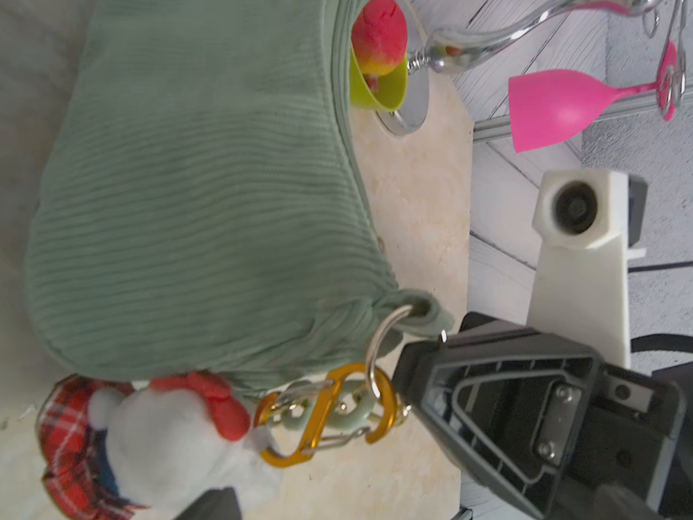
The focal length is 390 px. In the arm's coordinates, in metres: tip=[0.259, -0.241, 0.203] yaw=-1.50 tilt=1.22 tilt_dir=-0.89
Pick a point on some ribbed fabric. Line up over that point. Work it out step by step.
Ribbed fabric: pixel (206, 260)
Going straight down, the gripper lands at: (209, 459)
Gap right in the image ≈ 0.002 m
Gap up in the image ≈ 0.059 m
Image right, in the arm's axes = (cos(yaw), sin(yaw)) = (cos(-1.50), sin(-1.50)) = (0.071, -0.997)
Image up, in the arm's axes = (-sin(yaw), cos(yaw)) = (0.997, 0.071)
Move = gap right × image right + gap up × image up = 0.002 × (0.071, -0.997) + 0.059 × (0.997, 0.071) = (0.059, 0.002) m
Target = tip + move = (0.259, -0.241) + (0.059, 0.002) = (0.318, -0.239) m
Distance to move = √(0.059² + 0.002²) = 0.059 m
Lined up before moving (within 0.02 m)? 0.059 ≥ 0.02, so no
